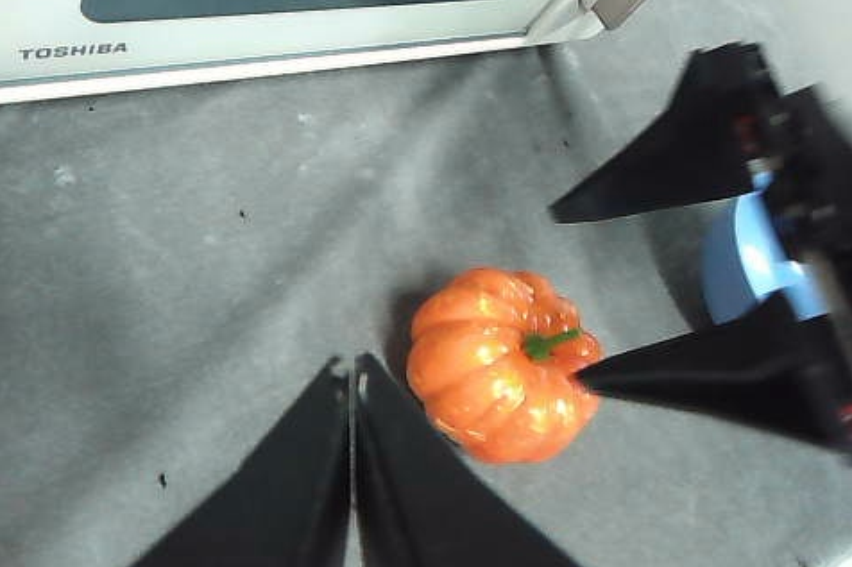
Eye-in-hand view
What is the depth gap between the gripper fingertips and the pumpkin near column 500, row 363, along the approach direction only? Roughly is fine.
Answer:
18 cm
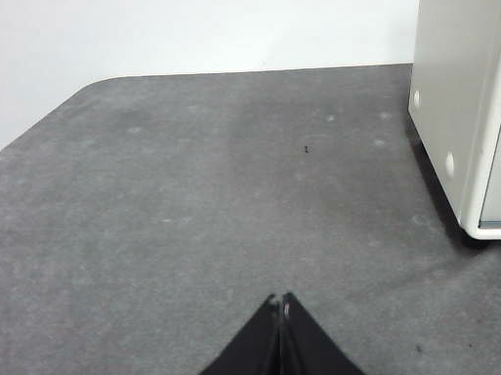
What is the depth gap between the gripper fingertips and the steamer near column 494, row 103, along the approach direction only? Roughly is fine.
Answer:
14 cm
